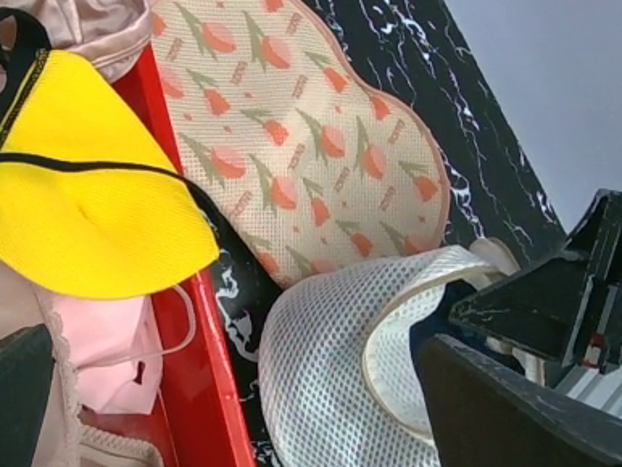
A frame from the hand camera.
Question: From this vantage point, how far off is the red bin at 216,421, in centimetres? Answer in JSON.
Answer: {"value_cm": 36.5}

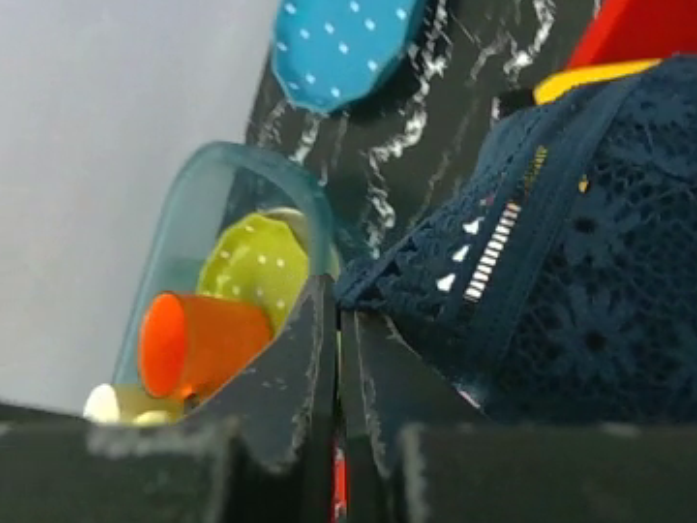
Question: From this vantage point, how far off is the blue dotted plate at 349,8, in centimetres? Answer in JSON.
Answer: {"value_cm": 66.1}

